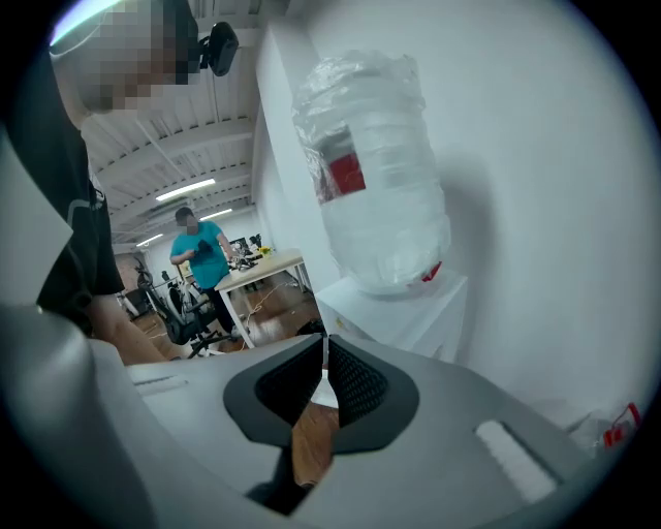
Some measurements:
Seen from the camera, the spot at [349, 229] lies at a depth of 26 cm.
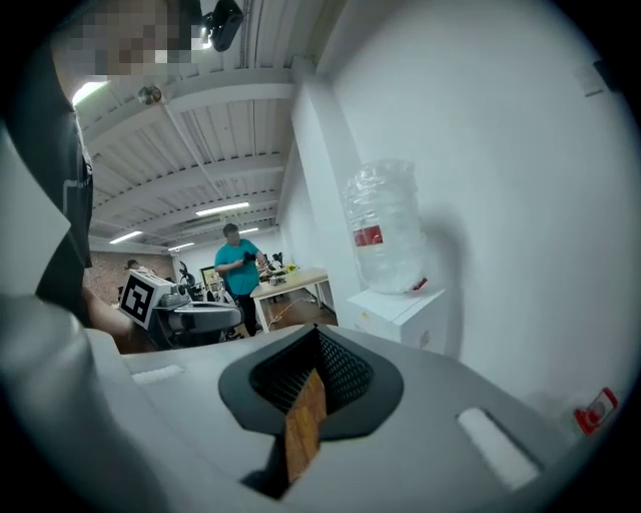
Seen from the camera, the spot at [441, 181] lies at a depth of 53 cm.
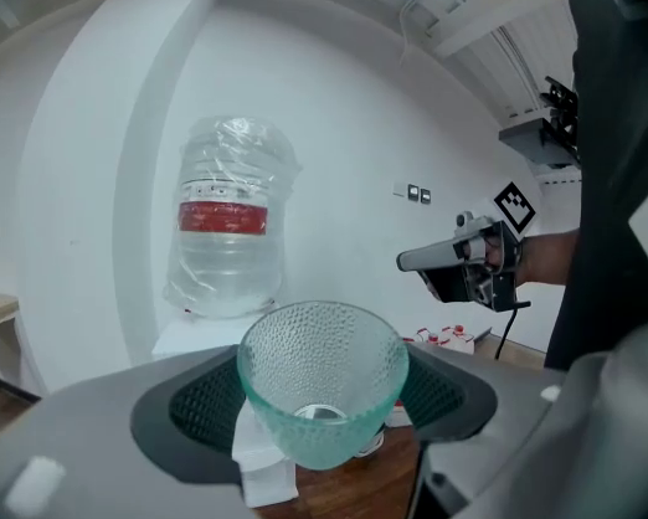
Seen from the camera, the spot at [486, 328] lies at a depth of 164 cm.
